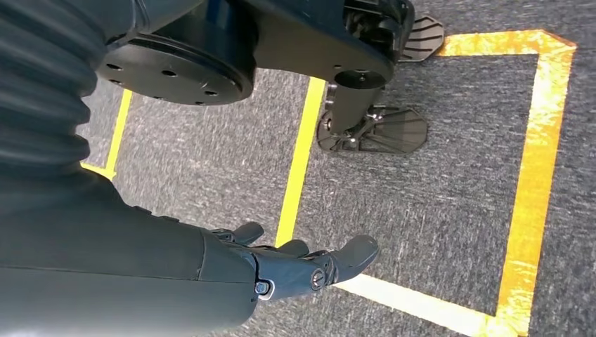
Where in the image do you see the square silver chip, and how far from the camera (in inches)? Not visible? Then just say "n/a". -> n/a
Determine the distance from the spot at (x=499, y=172) to the spot at (x=410, y=163). -> 5.2 inches.
In terms of depth, which comes first from the camera: the grey floor at pixel (x=436, y=196) or the spot at (x=236, y=116)? Not visible? Then just say "n/a". -> The grey floor at pixel (x=436, y=196).
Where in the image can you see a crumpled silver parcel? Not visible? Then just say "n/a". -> n/a
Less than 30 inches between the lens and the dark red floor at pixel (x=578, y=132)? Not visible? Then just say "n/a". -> n/a
